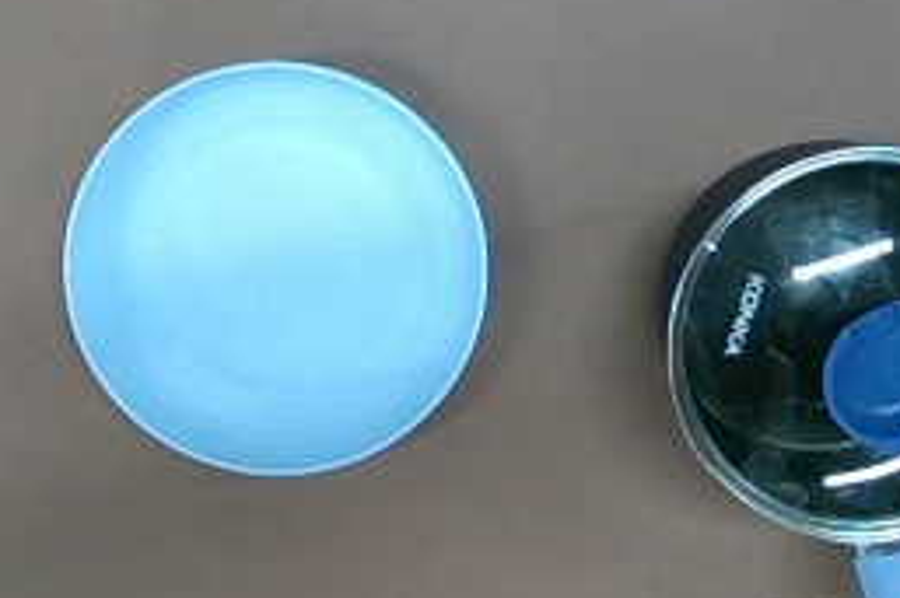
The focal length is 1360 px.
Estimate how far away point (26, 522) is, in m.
0.680
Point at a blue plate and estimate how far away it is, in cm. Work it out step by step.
Position in the image: (278, 274)
Endpoints: (64, 269), (485, 269)
Size in the image = 485 − 64 = 421 px
Real size ≈ 19.9 cm
Depth = focal length × real size / size in the image = 1360 × 19.9 / 421 = 64.3 cm
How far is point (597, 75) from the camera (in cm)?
64.8
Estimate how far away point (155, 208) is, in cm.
65.1
